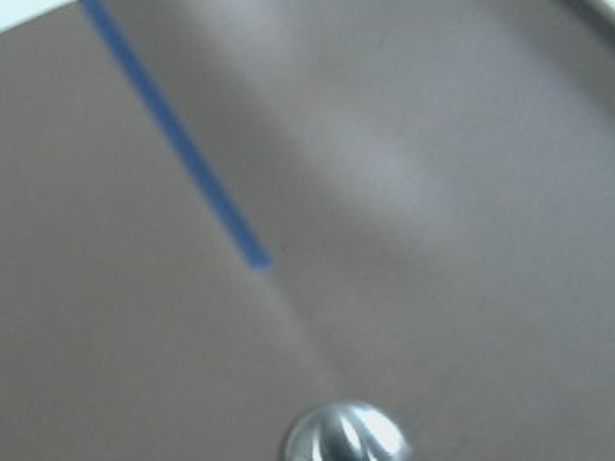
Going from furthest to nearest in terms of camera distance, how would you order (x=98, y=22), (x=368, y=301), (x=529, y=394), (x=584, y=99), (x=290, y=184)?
(x=98, y=22), (x=584, y=99), (x=290, y=184), (x=368, y=301), (x=529, y=394)

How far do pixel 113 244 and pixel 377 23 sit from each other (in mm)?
191

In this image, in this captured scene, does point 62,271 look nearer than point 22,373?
No

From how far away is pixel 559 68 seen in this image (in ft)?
1.462

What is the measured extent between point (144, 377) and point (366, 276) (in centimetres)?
11.1

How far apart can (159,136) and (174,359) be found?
0.409 ft

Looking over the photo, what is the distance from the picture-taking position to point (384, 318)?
14.67 inches

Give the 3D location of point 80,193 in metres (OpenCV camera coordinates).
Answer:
(-0.115, -0.019, 0.414)

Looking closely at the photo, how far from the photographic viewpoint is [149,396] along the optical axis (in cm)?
36.3

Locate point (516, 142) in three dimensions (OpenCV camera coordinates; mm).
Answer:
(105, -45, 417)

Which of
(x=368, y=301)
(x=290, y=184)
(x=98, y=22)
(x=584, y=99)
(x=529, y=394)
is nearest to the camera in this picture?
(x=529, y=394)

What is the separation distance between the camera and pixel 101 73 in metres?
0.458

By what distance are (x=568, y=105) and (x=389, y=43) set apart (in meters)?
0.100

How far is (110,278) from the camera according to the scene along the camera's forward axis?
0.390m

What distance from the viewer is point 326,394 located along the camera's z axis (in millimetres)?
359

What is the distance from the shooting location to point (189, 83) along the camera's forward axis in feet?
1.421

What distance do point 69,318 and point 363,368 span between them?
0.138 m

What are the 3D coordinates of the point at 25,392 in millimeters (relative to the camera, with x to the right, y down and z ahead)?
(-125, 72, 363)

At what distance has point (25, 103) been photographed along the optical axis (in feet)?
1.458

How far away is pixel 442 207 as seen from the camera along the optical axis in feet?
1.302

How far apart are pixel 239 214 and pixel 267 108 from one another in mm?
62

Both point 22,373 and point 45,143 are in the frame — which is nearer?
point 22,373
